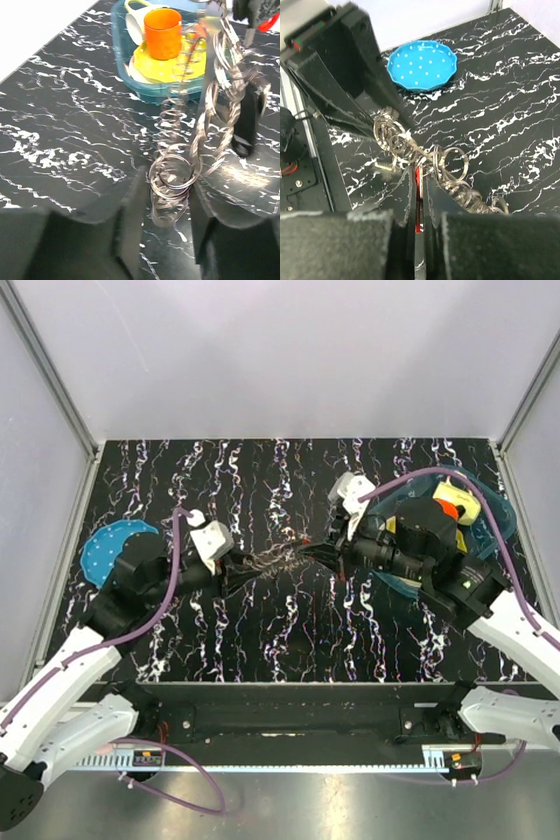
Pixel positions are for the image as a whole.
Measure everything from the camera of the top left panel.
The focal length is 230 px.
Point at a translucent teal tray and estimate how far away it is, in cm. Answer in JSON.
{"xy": [118, 35], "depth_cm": 53.0}
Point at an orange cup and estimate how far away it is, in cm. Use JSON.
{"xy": [163, 34], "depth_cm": 50.1}
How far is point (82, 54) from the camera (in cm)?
62.7
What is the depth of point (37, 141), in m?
0.482
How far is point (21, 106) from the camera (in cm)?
53.5
